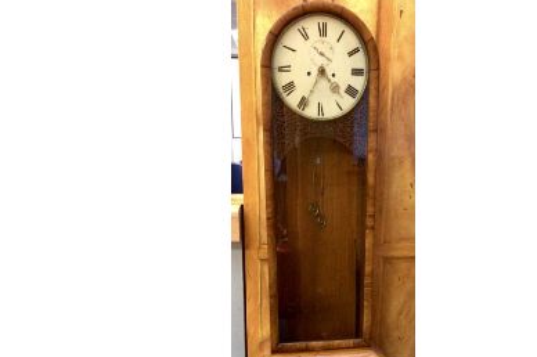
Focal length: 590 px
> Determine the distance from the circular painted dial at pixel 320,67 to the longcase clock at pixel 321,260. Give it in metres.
0.71 meters
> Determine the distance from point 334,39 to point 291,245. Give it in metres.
0.76 meters
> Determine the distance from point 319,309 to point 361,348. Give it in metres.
0.22 meters
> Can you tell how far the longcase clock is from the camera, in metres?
2.29 meters
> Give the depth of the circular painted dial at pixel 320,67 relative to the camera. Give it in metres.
2.12 meters
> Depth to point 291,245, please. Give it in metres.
2.25 meters
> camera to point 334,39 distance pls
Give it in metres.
2.11 meters
